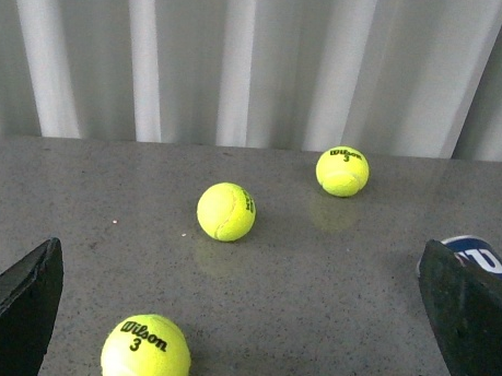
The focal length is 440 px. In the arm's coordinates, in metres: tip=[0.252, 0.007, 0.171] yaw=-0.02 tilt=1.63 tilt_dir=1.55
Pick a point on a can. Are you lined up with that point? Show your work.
Can: pixel (482, 256)
Going straight down, the gripper lands: below the image
Gap right in the image ~ 0.261 m
Gap up in the image ~ 0.239 m
Image right, in the arm's axes = (cos(yaw), sin(yaw)) = (cos(-0.02), sin(-0.02)) = (1.000, -0.020)
Image up, in the arm's axes = (-sin(yaw), cos(yaw)) = (0.020, 1.000)
Move = gap right * image right + gap up * image up = 0.261 * (1.000, -0.020) + 0.239 * (0.020, 1.000) = (0.266, 0.234) m
New position = tip + move = (0.252, 0.007) + (0.266, 0.234) = (0.518, 0.241) m
Length of the move = sqrt(0.266**2 + 0.234**2) = 0.354 m
Lined up (within 0.02 m)? 0.354 >= 0.02, so no
